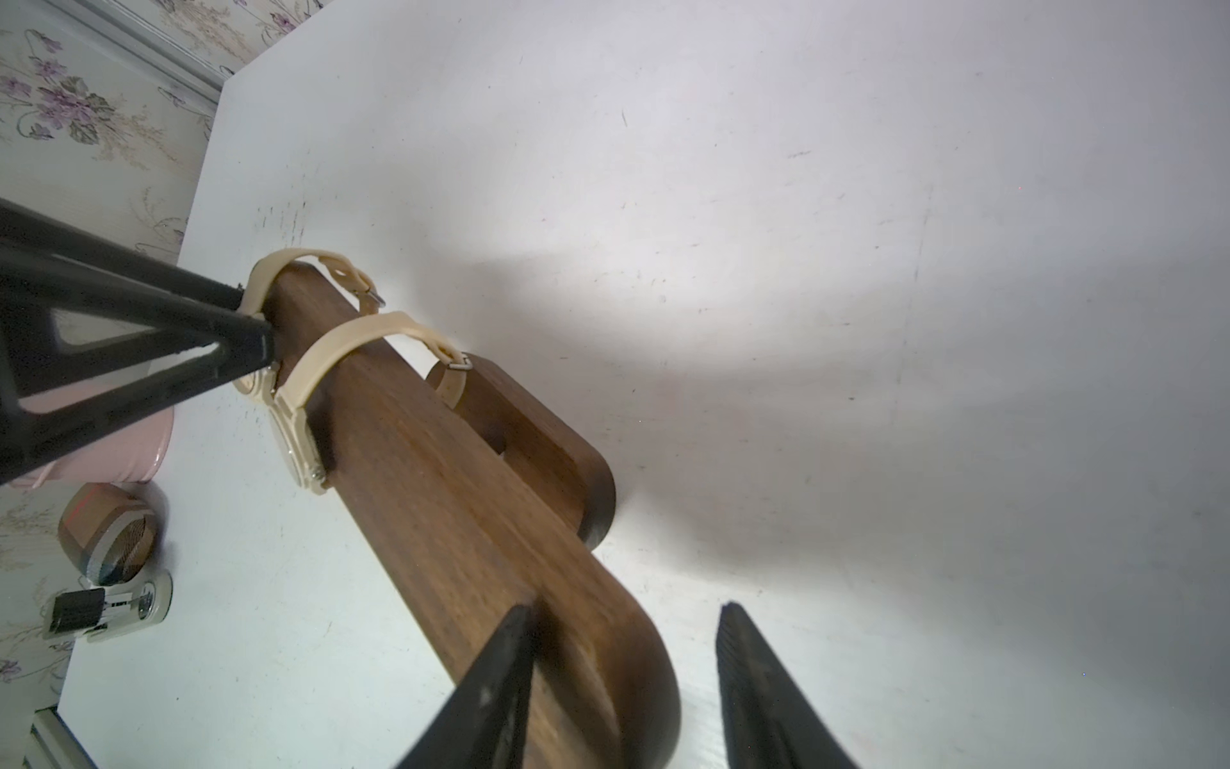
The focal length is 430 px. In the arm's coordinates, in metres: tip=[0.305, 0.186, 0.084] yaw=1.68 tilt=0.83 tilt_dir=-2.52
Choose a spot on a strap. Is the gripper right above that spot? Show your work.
Strap: pixel (365, 329)
Spot straight below the gripper: (621, 627)
Gap right in the picture ≈ -0.093 m
Gap up in the picture ≈ 0.077 m
Picture right, in the arm's axes = (cos(yaw), sin(yaw)) = (cos(1.68), sin(1.68)) = (-0.109, 0.994)
Picture up, in the arm's axes = (-sin(yaw), cos(yaw)) = (-0.994, -0.109)
Move = gap right × picture right + gap up × picture up = -0.093 × (-0.109, 0.994) + 0.077 × (-0.994, -0.109) = (-0.066, -0.101) m
Target = tip + move = (0.305, 0.186) + (-0.066, -0.101) = (0.239, 0.085) m
Length of the move = √((-0.066)² + (-0.101)²) = 0.121 m
Lined up (within 0.02 m)? 0.121 ≥ 0.02, so no
